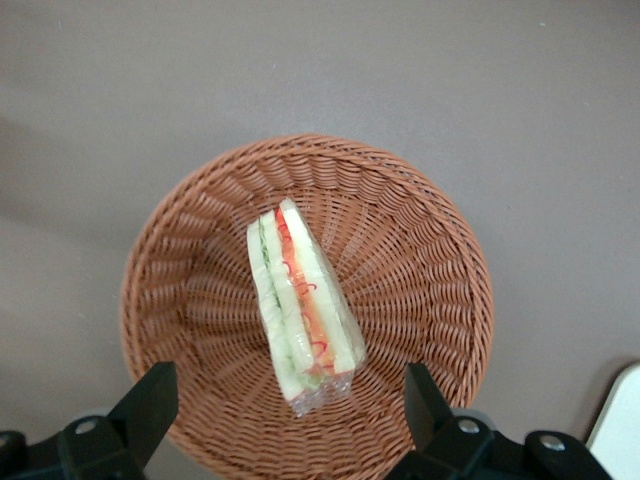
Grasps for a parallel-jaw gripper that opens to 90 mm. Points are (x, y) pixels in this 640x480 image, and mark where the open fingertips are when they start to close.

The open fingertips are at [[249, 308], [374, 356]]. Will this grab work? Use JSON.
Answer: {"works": false, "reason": "slips"}

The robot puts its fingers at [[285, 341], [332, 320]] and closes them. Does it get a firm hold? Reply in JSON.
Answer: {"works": false, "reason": "too_narrow"}

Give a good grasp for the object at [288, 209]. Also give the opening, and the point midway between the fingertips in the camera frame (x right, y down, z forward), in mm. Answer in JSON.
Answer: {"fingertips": [[258, 355], [359, 306]], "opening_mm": 74, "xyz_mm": [-9, 56, 254]}

